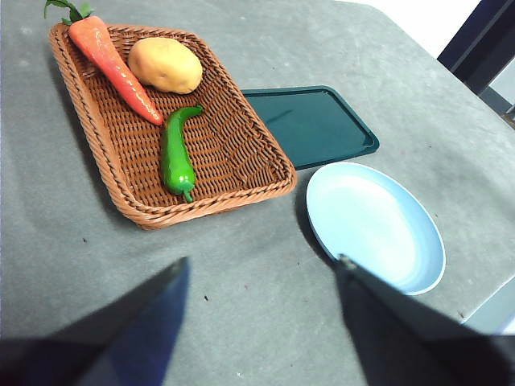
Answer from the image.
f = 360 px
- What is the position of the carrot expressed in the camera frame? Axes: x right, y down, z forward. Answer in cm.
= (-19.0, -17.6, 39.9)
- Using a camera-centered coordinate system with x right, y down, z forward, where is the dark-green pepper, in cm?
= (-8.5, -1.6, 36.8)
